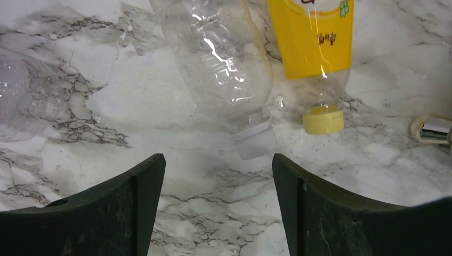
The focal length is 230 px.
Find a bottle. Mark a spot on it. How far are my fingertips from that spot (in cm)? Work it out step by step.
Where the fingertips would meet: at (217, 158), depth ≈ 14.9 cm
Bottle: at (32, 103), depth ≈ 20.1 cm
Forward = object depth − fingertip depth = 20.1 − 14.9 = 5.2 cm
Right of the fingertips ≈ -16.5 cm
Down from the fingertips ≈ -4.1 cm
Distance = √(forward² + right² + down²) = √(5.2² + (-16.5)² + (-4.1)²) = 17.8 cm
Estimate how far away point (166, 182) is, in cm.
20.8
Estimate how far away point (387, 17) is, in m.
0.202
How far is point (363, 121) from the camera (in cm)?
20.7
